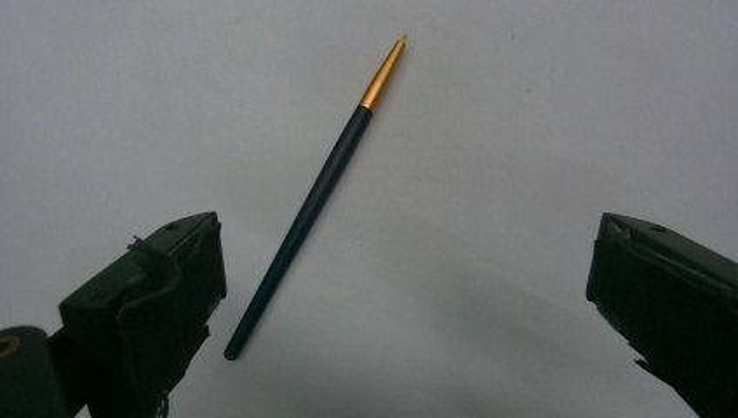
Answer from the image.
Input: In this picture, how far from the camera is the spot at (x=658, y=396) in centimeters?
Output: 12.3 centimetres
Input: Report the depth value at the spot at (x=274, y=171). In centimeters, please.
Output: 16.0 centimetres
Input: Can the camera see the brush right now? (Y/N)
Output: Y
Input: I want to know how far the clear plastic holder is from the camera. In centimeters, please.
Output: Not in frame
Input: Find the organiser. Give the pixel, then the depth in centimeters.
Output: Not in view
